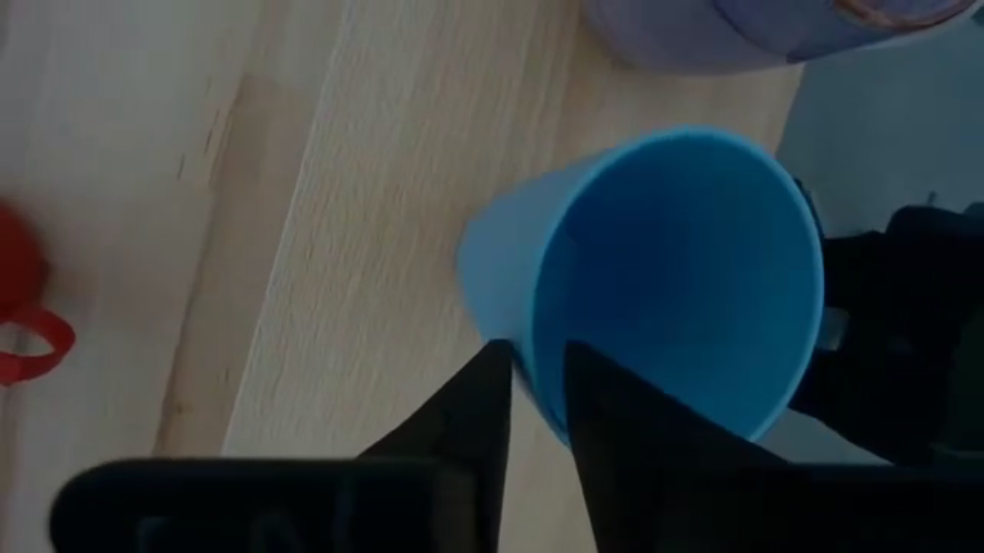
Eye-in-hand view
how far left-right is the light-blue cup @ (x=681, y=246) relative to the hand Right by 44 millimetres.
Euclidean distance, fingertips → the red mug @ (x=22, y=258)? 306 millimetres.
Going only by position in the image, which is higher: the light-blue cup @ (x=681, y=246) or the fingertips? The light-blue cup @ (x=681, y=246).
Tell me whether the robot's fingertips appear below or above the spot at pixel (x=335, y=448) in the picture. Above.
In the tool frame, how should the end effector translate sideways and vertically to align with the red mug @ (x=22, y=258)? Left by 263 millimetres / down by 23 millimetres.
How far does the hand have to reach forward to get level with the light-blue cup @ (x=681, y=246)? 44 millimetres.
